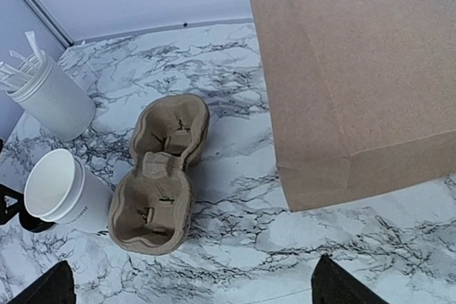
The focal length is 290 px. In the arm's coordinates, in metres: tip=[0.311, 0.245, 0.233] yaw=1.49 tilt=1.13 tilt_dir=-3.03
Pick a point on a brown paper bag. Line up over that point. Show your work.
Brown paper bag: at (365, 63)
Going straight down, the gripper lands at: (274, 302)
Error right in the image ≈ 0.135 m
Error up in the image ≈ 0.177 m
Image right, in the arm's axes = (cos(yaw), sin(yaw)) = (cos(1.49), sin(1.49)) = (0.081, 0.997)
Image up, in the arm's axes = (-sin(yaw), cos(yaw)) = (-0.997, 0.081)
Move = error right * image right + error up * image up = 0.135 * (0.081, 0.997) + 0.177 * (-0.997, 0.081) = (-0.166, 0.149) m
Target = tip + move = (0.311, 0.245) + (-0.166, 0.149) = (0.145, 0.394) m
Length of the move = sqrt((-0.166)^2 + 0.149^2) = 0.223 m
Lined up to begin with (within 0.02 m)? 0.223 >= 0.02, so no
